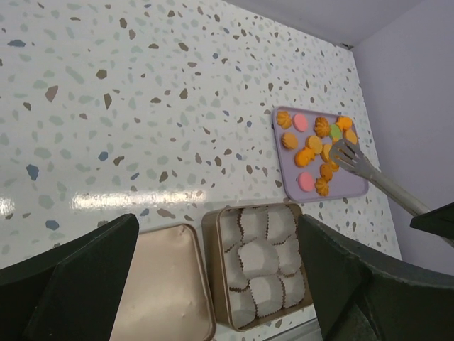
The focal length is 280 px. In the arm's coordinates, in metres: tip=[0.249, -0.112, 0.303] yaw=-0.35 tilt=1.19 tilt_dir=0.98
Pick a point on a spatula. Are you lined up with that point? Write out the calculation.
Spatula: at (347, 158)
Going straight down, the gripper lands at: (116, 240)
Gap right in the image ≈ 0.323 m
Gap up in the image ≈ 0.136 m
Image right, in the arm's axes = (cos(yaw), sin(yaw)) = (cos(-0.35), sin(-0.35)) = (0.939, -0.343)
Image up, in the arm's axes = (-sin(yaw), cos(yaw)) = (0.343, 0.939)
Move = gap right * image right + gap up * image up = 0.323 * (0.939, -0.343) + 0.136 * (0.343, 0.939) = (0.350, 0.017) m
Goal = tip + move = (0.249, -0.112) + (0.350, 0.017) = (0.599, -0.095) m
Length of the move = sqrt(0.350^2 + 0.017^2) = 0.350 m
Lined up (within 0.02 m)? 0.350 >= 0.02, so no
